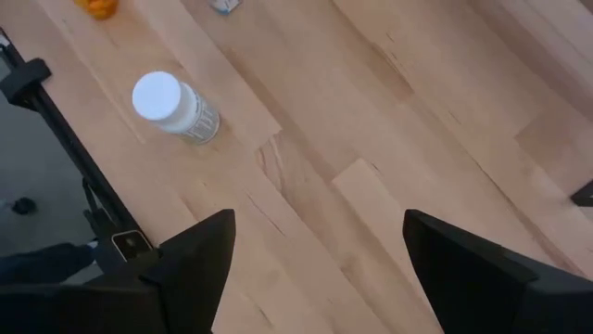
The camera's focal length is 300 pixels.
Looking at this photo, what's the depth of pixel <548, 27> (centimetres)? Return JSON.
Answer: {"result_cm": 32.5}
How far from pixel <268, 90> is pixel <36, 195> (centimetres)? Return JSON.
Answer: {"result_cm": 135.7}
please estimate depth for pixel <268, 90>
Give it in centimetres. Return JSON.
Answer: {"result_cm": 34.3}
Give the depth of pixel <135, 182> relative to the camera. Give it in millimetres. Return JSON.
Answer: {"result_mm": 344}
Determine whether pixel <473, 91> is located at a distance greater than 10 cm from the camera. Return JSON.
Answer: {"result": true}
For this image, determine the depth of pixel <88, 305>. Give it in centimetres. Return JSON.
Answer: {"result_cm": 4.1}
